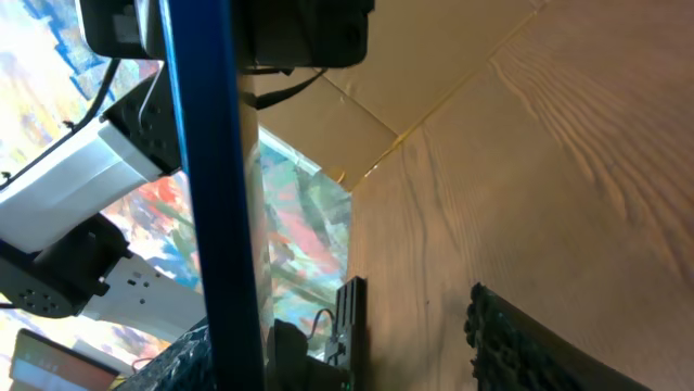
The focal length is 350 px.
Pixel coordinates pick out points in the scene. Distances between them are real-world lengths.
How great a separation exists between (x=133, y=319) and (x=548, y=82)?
2.085ft

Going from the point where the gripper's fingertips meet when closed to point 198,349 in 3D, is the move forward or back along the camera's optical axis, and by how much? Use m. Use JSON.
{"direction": "back", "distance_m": 0.021}

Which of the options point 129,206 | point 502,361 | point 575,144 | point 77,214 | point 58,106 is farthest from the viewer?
point 129,206

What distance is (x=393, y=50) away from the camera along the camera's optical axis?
0.763 meters

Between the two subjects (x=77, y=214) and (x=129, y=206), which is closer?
(x=77, y=214)

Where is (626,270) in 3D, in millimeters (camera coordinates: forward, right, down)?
(308, 250, 68)

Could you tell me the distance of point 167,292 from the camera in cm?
38.4

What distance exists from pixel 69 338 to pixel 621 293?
73.95 inches

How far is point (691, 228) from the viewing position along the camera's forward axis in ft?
0.942

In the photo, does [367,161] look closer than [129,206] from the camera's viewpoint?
Yes

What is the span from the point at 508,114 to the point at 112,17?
0.582 m

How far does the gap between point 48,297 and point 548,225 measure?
19.96 inches

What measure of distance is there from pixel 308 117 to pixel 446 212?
45.2 cm

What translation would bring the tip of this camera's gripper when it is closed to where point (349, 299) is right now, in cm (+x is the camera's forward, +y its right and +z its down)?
(53.4, 1.1, 15.3)

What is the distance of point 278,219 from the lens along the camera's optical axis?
3.614 ft

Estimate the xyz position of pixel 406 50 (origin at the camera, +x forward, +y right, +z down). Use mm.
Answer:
(761, 135, -310)

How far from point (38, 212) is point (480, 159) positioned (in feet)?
1.812

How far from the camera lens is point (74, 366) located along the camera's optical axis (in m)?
1.408

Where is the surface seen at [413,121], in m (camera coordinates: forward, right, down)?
(0.851, 0.169, -0.175)

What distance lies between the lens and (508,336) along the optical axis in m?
0.075

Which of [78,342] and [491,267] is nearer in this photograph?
[491,267]

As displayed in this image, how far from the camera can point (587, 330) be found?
1.008 ft

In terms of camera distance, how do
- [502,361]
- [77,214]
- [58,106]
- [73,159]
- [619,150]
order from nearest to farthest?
1. [502,361]
2. [73,159]
3. [77,214]
4. [619,150]
5. [58,106]

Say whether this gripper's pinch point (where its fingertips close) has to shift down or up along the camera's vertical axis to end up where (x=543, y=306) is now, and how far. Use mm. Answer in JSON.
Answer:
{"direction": "down", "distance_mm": 79}

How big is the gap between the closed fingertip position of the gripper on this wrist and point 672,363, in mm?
298

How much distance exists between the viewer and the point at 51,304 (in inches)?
12.34

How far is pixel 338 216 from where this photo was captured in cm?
106.9
